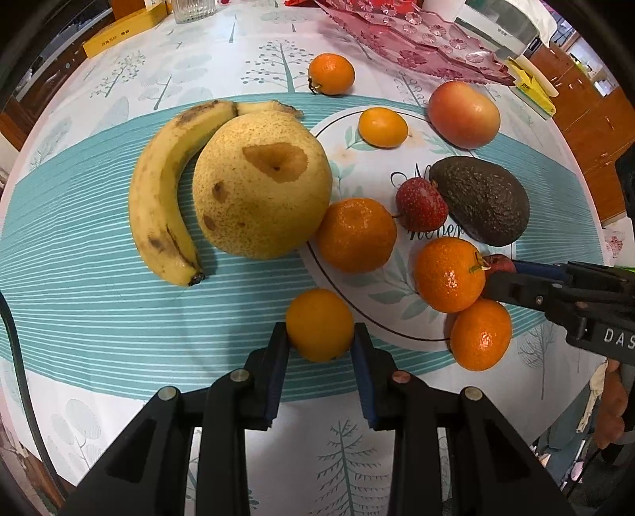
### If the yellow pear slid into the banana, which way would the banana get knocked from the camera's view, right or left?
left

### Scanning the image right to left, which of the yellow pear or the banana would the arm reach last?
the banana

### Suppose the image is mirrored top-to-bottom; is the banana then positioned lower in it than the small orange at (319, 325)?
yes

